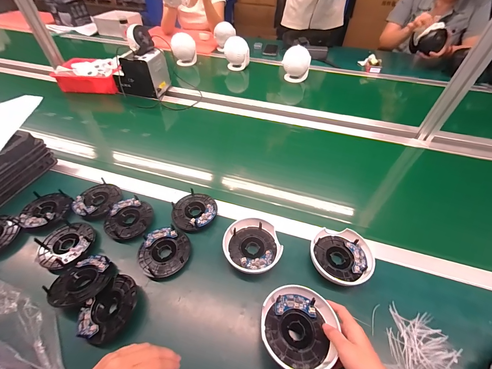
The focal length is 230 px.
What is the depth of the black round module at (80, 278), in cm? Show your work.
Edges: (49, 304), (112, 262)
Physical size ≈ 13.7 cm
Size in the image = √((112 - 49)² + (304 - 262)²) = 76 px
Depth = focal length · physical size / size in the image = 230 · 13.7 / 76 = 41.5 cm
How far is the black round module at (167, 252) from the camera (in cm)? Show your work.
Edges: (164, 227), (164, 278)
Physical size ≈ 10.4 cm
Size in the image = 278 - 227 = 51 px
Depth = focal length · physical size / size in the image = 230 · 10.4 / 51 = 46.9 cm
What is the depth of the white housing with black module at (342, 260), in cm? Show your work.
Edges: (310, 257), (374, 257)
Physical size ≈ 12.6 cm
Size in the image = 374 - 310 = 64 px
Depth = focal length · physical size / size in the image = 230 · 12.6 / 64 = 45.3 cm
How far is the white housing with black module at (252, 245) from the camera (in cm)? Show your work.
Edges: (222, 245), (283, 246)
Physical size ≈ 12.5 cm
Size in the image = √((283 - 222)² + (246 - 245)²) = 61 px
Depth = focal length · physical size / size in the image = 230 · 12.5 / 61 = 47.1 cm
